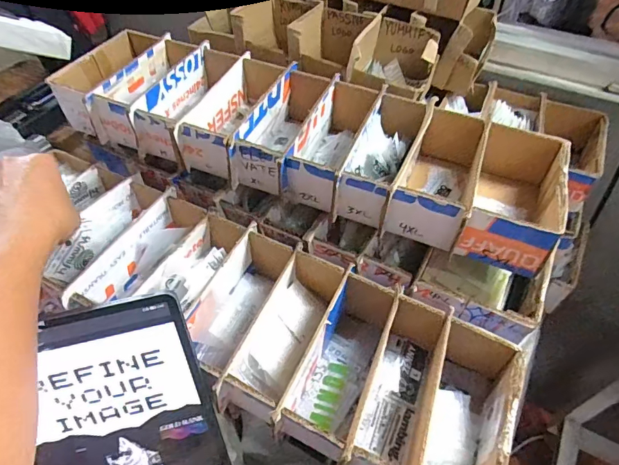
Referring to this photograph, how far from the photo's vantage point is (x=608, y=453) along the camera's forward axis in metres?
1.007

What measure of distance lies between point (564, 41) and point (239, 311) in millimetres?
671

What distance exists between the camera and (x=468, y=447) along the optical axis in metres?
0.385

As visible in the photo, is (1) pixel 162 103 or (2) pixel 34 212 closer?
(2) pixel 34 212

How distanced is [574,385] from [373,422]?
91.2 centimetres

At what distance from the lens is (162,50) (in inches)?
24.47

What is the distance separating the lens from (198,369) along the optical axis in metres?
0.384

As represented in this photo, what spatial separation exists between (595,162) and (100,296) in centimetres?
63.7

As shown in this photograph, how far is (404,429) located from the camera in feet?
1.347

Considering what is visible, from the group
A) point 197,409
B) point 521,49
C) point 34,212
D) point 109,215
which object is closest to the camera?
point 34,212

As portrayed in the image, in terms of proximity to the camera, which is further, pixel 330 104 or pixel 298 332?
pixel 330 104

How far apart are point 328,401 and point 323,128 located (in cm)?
34.6

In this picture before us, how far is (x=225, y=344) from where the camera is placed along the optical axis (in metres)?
0.455

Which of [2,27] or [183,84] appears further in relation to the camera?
[2,27]

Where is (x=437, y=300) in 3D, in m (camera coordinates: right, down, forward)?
(0.138, 0.073, 0.452)

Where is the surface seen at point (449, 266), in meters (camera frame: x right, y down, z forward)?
(0.171, 0.041, 0.512)

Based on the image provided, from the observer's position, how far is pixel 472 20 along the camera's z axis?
0.636 m

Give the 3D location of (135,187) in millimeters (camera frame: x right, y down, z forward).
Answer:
(-221, -58, 551)

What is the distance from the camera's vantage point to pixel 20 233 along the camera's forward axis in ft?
1.050

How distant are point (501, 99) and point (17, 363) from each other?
0.680 metres

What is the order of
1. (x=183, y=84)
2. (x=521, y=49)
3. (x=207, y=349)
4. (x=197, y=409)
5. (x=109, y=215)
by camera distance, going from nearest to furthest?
(x=197, y=409), (x=207, y=349), (x=109, y=215), (x=183, y=84), (x=521, y=49)

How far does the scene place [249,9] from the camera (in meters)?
0.696

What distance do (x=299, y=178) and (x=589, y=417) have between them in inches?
41.17
